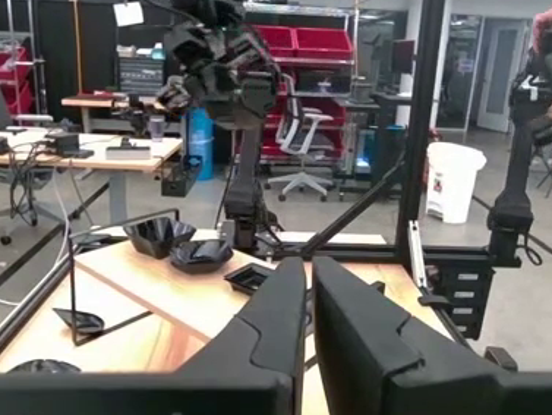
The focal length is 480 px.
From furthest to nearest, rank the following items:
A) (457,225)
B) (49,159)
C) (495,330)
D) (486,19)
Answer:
(486,19) > (457,225) > (495,330) > (49,159)

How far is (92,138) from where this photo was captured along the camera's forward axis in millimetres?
2497

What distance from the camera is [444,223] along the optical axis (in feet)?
12.587

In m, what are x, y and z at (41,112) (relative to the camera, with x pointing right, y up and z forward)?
(-2.346, 0.953, 4.667)

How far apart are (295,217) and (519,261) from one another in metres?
2.794

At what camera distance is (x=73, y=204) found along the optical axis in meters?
3.615

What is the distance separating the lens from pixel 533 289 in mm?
2936

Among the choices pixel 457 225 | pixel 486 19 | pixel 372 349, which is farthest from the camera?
pixel 486 19

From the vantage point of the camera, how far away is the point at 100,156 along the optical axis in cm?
220.5

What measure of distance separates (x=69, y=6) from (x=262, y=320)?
5.328m

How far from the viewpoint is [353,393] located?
0.077 metres

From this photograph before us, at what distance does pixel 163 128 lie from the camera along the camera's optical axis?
274.1cm

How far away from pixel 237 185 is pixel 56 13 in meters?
4.507

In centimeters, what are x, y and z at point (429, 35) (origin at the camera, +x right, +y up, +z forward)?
(31.4, 35.1, 96.6)

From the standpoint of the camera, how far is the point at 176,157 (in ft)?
8.300

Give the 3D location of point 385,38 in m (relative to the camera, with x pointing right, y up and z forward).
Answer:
(1.154, 1.771, 4.965)

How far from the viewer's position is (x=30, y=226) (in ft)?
11.041

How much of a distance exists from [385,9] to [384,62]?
57.0cm

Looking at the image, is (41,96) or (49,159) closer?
(49,159)

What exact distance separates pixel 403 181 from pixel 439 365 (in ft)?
3.388

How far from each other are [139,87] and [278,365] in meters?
5.072

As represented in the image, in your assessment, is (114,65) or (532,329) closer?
(532,329)

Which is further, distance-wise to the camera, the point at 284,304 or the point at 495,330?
the point at 495,330
